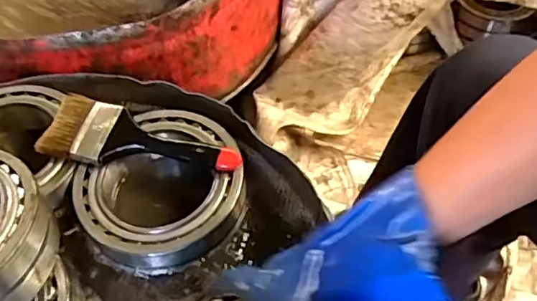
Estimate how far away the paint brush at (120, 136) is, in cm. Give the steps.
Edges: (52, 120), (239, 167)
Real size across the line of sight: about 19.3 cm
Apparent size = sqrt((239 - 52)^2 + (167 - 120)^2) = 193 px
Focal length: about 560 px
Distance = focal length * real size / apparent size = 560 * 19.3 / 193 = 56.0 cm
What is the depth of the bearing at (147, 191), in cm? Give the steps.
Edges: (70, 191), (245, 192)
Real size across the line of sight: about 17.6 cm
Apparent size = sqrt((245 - 70)^2 + (192 - 191)^2) = 175 px
Distance = focal length * real size / apparent size = 560 * 17.6 / 175 = 56.3 cm
